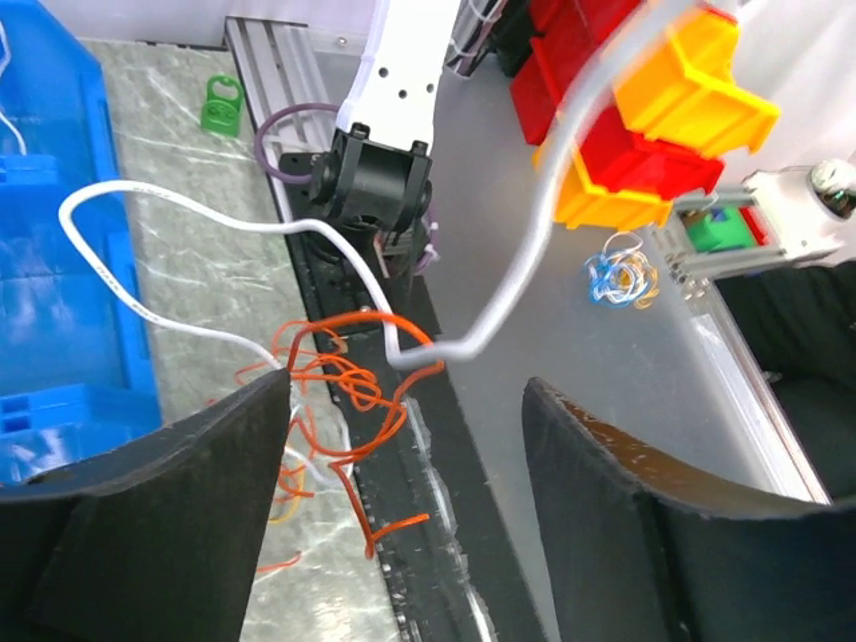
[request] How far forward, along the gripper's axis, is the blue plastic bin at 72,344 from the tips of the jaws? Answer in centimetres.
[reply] 14.9
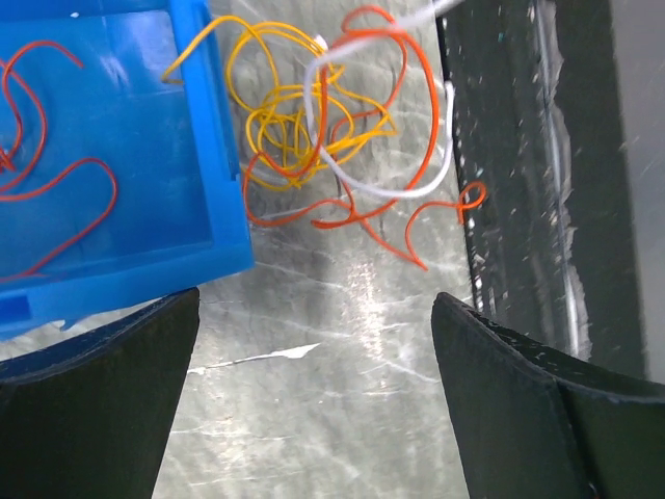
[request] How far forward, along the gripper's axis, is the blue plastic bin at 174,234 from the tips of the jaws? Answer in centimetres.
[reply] 6.6
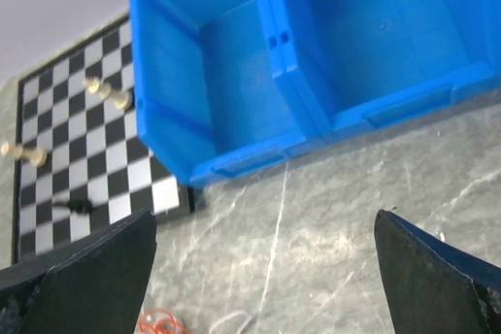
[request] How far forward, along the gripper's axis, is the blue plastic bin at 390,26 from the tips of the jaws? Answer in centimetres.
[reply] 27.6
